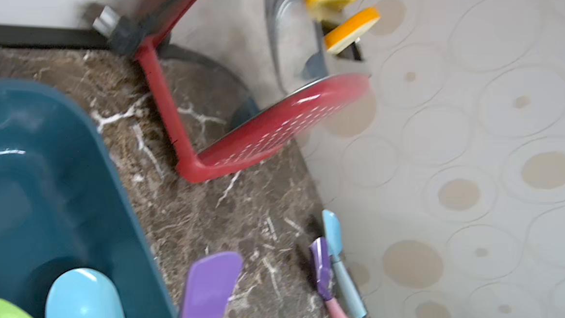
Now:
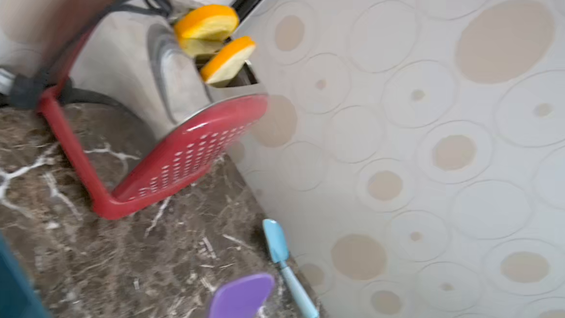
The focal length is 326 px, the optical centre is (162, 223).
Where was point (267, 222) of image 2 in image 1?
[326, 214]
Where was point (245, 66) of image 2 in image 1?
[353, 43]
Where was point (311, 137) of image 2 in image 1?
[387, 132]
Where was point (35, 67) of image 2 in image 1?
[134, 12]
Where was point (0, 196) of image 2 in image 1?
hidden
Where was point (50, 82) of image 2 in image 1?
[154, 29]
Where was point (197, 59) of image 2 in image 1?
[322, 25]
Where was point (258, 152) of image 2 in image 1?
[324, 141]
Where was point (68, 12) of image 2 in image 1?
out of view
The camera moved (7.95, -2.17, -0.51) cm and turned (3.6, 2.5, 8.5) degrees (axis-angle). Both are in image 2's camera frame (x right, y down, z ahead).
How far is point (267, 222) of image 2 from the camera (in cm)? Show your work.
In image 1: (326, 214)
Lens distortion: small
Without the rotation = (326, 214) rotated by (-3.6, -2.5, -8.5) degrees = (307, 212)
Shift in x = 307 - 267 = 40 px
Pixels from centre = 307 - 162 = 145 px
Depth = (focal length * move right - pixels from centre * move ahead) / shift = (326 * 7.95 - 145 * (-0.51)) / 40 = (2591.7 - (-73.95)) / 40 = 2665.65 / 40 = 66.6 cm
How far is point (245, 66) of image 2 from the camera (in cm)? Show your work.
In image 1: (353, 43)
Lens distortion: small, but non-square pixels can throw off triangulation
Estimated depth: about 44.8 cm
